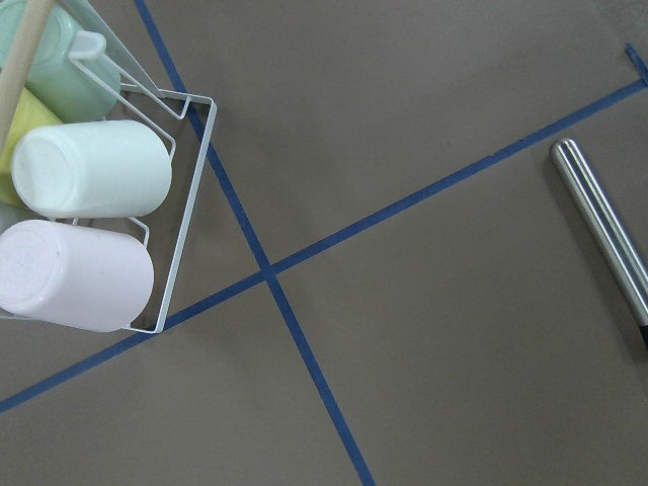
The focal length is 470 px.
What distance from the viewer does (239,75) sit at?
18.45 inches

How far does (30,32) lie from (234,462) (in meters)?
0.359

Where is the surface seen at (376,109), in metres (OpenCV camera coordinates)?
(0.050, -0.131, 0.453)

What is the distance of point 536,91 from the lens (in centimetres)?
44.6

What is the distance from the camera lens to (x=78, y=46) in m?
0.311

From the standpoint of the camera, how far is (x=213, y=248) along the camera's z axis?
44.1cm

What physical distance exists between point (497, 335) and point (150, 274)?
0.958 feet

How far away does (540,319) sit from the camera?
1.346 feet

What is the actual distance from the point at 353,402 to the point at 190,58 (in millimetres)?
369

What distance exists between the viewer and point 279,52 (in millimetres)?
470

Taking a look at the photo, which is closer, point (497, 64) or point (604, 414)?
point (604, 414)

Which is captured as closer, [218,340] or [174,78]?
[218,340]

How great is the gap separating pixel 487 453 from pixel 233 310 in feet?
0.823

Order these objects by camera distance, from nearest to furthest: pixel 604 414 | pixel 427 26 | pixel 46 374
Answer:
pixel 604 414 → pixel 46 374 → pixel 427 26

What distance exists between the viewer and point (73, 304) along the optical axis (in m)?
0.293

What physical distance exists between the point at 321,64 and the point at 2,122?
0.925 ft

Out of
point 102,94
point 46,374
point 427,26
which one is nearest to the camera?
point 102,94

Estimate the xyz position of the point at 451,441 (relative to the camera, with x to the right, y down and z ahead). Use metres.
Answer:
(0.107, 0.166, 0.398)

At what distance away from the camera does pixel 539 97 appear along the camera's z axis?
0.445 m

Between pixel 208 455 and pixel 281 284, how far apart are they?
16.1 centimetres

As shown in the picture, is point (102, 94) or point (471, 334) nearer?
point (102, 94)

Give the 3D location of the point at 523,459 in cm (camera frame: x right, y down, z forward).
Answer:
(16.6, 17.8, 39.2)

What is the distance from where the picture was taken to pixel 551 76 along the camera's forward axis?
1.468 ft
